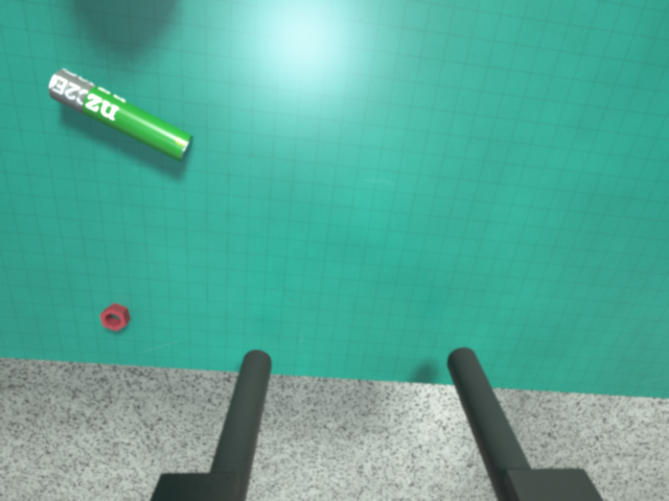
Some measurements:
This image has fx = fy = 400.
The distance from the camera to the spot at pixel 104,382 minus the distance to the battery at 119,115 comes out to 880 mm.
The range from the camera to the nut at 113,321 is 172 mm.
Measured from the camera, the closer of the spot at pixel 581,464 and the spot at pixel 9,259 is the spot at pixel 9,259.
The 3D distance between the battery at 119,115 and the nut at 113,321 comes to 89 mm.
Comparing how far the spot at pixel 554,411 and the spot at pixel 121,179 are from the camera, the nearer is the spot at pixel 121,179.
